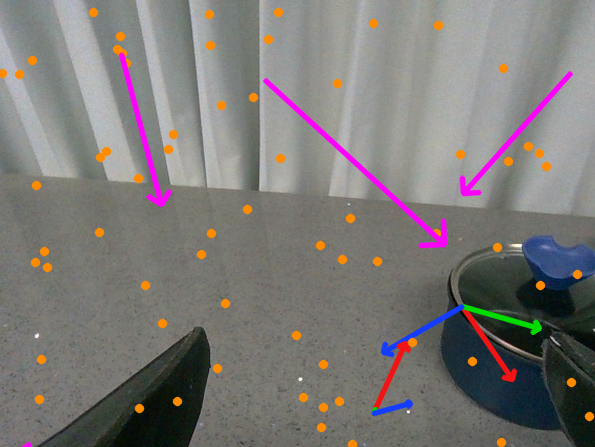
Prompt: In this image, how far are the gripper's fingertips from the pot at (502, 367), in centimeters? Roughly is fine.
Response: 27 cm away.

